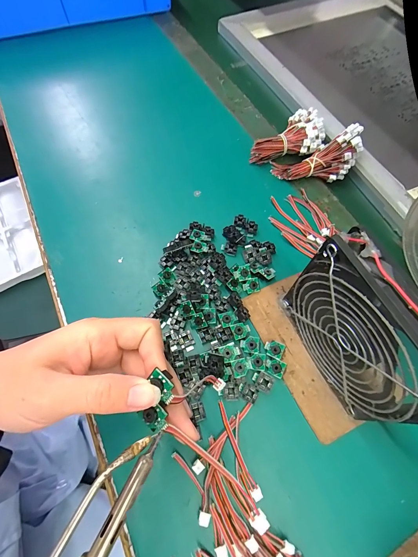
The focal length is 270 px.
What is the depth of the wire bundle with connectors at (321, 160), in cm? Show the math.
Opposite edges: (271, 173), (363, 129)
Physical size ≈ 13.2 cm
Size in the image = √((363 - 271)² + (173 - 129)²) = 102 px
Distance = focal length · physical size / size in the image = 270 · 13.2 / 102 = 34.9 cm
